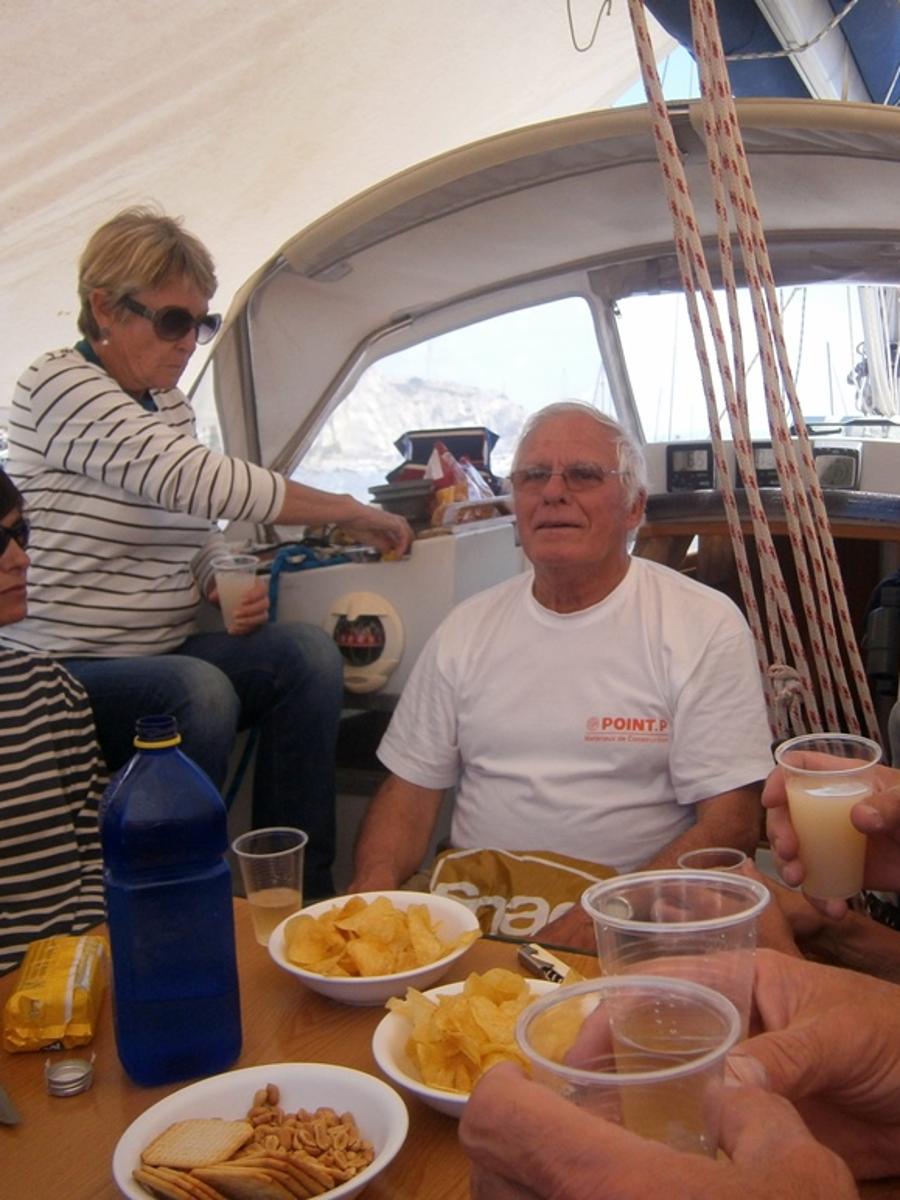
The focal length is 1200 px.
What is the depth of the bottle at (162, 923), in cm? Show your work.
Edge pixels: (153, 716), (181, 1082)
True size: about 27.1 cm
Size in pixels = sqrt((181 - 153)^2 + (1082 - 716)^2) = 367 px
Depth = focal length * true size / size in pixels = 1200 * 27.1 / 367 = 88.6 cm
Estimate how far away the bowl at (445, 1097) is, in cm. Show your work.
Edge pixels: (516, 974), (438, 1112)
True size: about 11.4 cm
Size in pixels = sqrt((516 - 438)^2 + (1112 - 974)^2) = 159 px
Depth = focal length * true size / size in pixels = 1200 * 11.4 / 159 = 86.0 cm
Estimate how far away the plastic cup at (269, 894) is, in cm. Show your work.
Edge pixels: (239, 835), (266, 945)
True size: about 10.5 cm
Size in pixels = sqrt((266 - 239)^2 + (945 - 835)^2) = 113 px
Depth = focal length * true size / size in pixels = 1200 * 10.5 / 113 = 111.5 cm
